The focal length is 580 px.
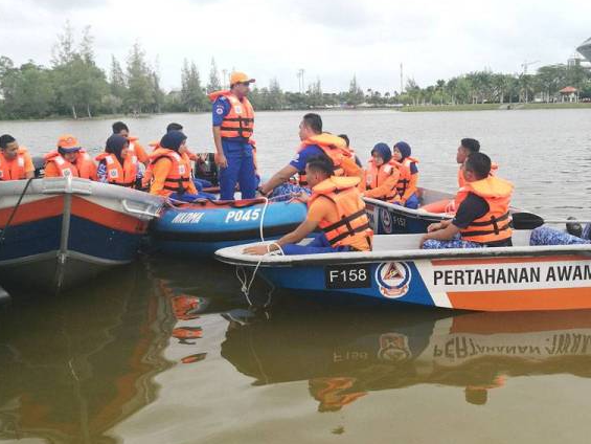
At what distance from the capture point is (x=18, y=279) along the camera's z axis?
5118mm

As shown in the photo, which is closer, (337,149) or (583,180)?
(337,149)

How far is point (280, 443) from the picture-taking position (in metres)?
2.86

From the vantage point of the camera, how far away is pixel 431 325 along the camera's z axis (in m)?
4.32

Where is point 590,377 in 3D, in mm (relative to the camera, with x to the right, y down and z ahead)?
(1768, 931, 3483)

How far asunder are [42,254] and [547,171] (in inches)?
543

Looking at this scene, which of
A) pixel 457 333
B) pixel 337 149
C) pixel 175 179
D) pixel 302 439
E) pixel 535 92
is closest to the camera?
pixel 302 439

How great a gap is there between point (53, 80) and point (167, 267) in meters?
65.9

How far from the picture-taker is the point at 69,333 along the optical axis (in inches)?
171

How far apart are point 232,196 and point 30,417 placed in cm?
374

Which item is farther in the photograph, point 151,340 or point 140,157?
point 140,157

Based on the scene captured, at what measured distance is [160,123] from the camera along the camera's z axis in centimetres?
5437

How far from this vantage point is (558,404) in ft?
10.4

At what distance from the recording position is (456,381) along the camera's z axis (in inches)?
137

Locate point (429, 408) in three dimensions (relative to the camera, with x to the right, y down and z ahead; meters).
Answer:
(0.73, 1.01, 3.16)

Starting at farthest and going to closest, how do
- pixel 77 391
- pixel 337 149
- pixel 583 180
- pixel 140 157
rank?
pixel 583 180 → pixel 140 157 → pixel 337 149 → pixel 77 391

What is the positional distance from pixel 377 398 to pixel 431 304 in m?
1.29

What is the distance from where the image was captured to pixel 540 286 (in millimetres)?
4331

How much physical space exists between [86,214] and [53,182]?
0.40 metres

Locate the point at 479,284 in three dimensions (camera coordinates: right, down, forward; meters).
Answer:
(1.37, 0.46, 4.34)

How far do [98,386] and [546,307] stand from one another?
322 cm

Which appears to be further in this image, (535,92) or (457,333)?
(535,92)

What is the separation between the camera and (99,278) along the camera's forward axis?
5726 millimetres
